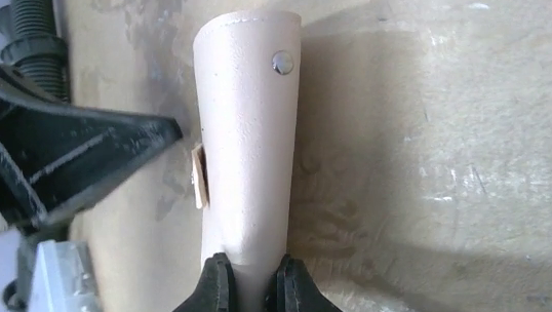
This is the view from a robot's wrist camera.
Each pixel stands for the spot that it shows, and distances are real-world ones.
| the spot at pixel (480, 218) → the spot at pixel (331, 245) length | 2 inches |
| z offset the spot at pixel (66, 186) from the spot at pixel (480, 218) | 5 inches |
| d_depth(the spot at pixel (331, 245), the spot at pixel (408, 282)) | 1 inch |
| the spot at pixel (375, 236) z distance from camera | 6 inches |
